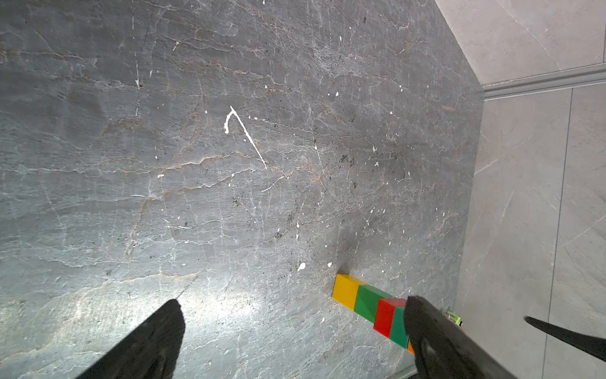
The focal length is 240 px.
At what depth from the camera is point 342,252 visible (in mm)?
354

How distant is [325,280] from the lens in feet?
1.103

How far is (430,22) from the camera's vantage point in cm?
47.2

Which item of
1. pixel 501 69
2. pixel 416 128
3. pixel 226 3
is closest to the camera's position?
pixel 226 3

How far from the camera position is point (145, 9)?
0.174m

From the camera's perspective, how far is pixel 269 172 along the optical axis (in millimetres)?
260

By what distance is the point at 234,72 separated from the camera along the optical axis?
22.4cm

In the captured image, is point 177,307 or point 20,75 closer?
point 177,307

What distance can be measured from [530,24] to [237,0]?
65.4cm

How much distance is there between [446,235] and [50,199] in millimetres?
712

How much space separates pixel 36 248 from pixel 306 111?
256 millimetres

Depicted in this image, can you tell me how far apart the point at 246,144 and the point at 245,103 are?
39mm

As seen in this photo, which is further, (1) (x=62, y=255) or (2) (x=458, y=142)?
(2) (x=458, y=142)

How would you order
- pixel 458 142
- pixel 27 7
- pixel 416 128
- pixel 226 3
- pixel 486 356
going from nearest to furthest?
pixel 486 356 → pixel 27 7 → pixel 226 3 → pixel 416 128 → pixel 458 142

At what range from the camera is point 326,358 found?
0.352 m

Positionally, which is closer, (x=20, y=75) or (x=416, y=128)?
(x=20, y=75)

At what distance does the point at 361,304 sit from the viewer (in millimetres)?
305

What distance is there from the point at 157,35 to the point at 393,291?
1.630ft

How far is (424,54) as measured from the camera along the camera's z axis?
1.529 ft

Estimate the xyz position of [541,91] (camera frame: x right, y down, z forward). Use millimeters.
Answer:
(668, -258, 676)

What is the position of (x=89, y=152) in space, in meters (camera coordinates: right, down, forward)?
(-0.151, -0.025, 0.163)

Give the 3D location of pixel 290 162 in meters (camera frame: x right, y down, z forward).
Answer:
(-0.016, -0.030, 0.277)

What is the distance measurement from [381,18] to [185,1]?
0.301 metres
